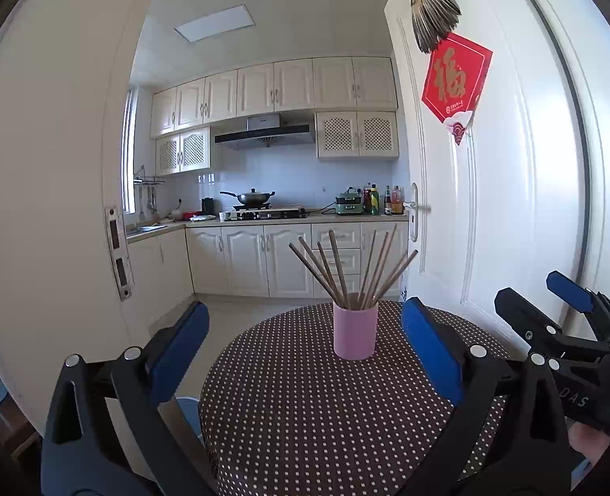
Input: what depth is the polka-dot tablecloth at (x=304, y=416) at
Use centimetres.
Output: 29
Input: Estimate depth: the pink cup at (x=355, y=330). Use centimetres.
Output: 40
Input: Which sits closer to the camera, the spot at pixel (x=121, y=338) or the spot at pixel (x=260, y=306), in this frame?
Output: spot at pixel (x=121, y=338)
